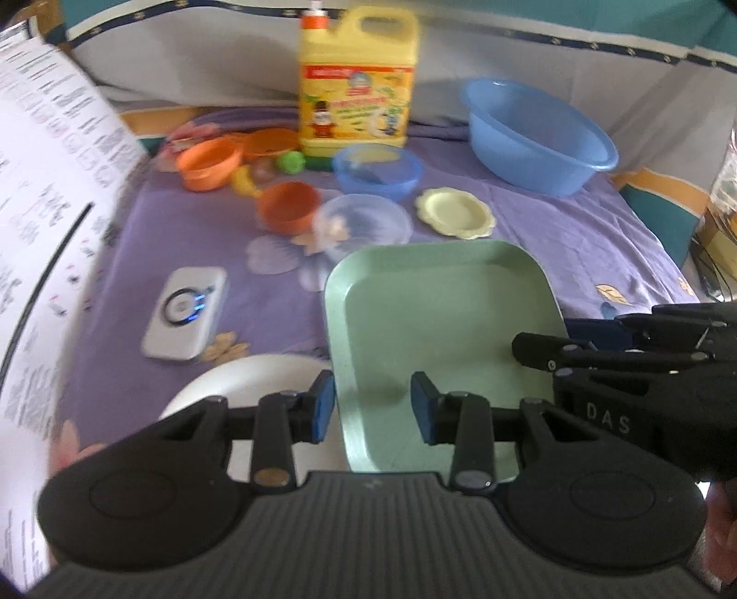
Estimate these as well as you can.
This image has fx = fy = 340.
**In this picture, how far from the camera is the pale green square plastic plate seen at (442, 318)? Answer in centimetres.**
About 18.8 centimetres

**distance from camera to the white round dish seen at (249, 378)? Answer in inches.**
About 9.3 inches

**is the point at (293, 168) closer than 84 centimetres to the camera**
Yes

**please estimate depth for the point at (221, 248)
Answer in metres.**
About 0.341 metres

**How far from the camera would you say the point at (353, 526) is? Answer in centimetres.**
About 4.7 centimetres

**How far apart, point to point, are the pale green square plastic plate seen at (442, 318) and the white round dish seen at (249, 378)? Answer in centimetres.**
About 14.8 centimetres

